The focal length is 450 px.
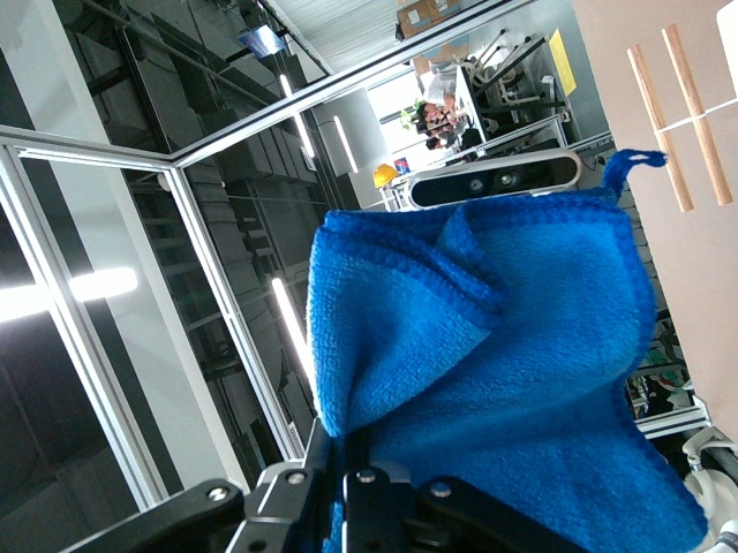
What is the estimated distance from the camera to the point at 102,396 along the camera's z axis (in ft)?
2.685

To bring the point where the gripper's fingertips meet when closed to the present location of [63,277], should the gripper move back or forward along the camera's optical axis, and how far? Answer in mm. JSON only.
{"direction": "forward", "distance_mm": 667}

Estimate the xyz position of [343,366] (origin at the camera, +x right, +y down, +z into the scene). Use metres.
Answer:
(-0.009, 0.028, 0.140)

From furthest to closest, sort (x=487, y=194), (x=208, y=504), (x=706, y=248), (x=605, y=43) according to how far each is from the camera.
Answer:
(x=605, y=43), (x=706, y=248), (x=487, y=194), (x=208, y=504)

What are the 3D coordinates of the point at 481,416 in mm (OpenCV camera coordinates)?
(38, 48, 155)

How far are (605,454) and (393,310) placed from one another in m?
0.091

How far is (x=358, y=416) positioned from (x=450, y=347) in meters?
0.037

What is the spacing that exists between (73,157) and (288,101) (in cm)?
52.0

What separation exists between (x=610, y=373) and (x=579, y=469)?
0.035 meters

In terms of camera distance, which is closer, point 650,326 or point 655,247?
point 650,326

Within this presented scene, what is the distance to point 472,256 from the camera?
0.462 ft

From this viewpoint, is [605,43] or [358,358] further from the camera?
[605,43]

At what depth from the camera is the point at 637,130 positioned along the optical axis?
39.15 inches

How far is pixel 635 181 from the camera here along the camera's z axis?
110.4cm

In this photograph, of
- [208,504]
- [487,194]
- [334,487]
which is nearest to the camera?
[208,504]

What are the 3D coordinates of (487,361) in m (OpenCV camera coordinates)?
(0.040, 0.029, 0.156)

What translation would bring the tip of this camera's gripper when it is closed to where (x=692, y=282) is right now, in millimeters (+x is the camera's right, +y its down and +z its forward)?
(726, -50, 822)

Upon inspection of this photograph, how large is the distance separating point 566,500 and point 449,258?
0.300 feet

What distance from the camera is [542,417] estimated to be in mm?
157

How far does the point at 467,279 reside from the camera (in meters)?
0.137

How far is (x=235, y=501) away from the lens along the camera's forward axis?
107 millimetres

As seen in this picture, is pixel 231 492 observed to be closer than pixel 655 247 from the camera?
Yes

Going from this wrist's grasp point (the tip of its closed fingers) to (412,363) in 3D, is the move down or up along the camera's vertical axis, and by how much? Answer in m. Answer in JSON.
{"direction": "up", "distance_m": 0.033}

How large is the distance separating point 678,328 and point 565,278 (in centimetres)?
124.7

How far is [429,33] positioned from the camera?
3.402 ft

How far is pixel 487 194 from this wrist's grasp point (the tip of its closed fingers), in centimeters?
15.1

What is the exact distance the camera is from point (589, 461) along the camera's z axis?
154 mm
